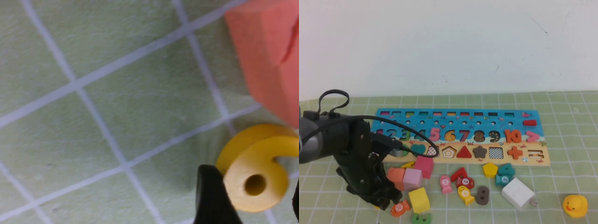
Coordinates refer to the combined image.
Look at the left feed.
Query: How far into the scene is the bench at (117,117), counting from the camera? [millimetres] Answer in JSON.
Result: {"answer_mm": 126}
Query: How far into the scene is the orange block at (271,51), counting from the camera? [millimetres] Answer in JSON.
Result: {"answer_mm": 85}
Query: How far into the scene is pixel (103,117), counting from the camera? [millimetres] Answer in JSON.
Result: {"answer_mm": 126}
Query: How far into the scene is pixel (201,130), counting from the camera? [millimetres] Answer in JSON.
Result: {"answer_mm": 129}
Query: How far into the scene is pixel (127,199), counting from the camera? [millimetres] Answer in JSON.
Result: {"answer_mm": 140}
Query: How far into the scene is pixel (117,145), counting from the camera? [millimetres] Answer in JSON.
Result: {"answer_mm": 130}
